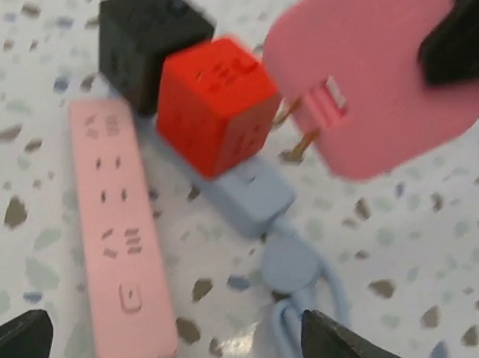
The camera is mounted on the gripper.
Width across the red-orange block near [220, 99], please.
0.087 metres
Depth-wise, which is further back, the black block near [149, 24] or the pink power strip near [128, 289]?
the black block
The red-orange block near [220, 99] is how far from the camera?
0.272 metres
